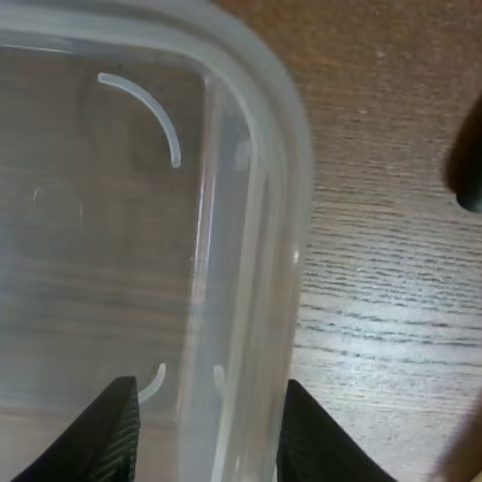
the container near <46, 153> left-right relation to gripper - left
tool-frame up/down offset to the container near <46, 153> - 1.4 inches up
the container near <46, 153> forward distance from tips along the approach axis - 3.1 inches
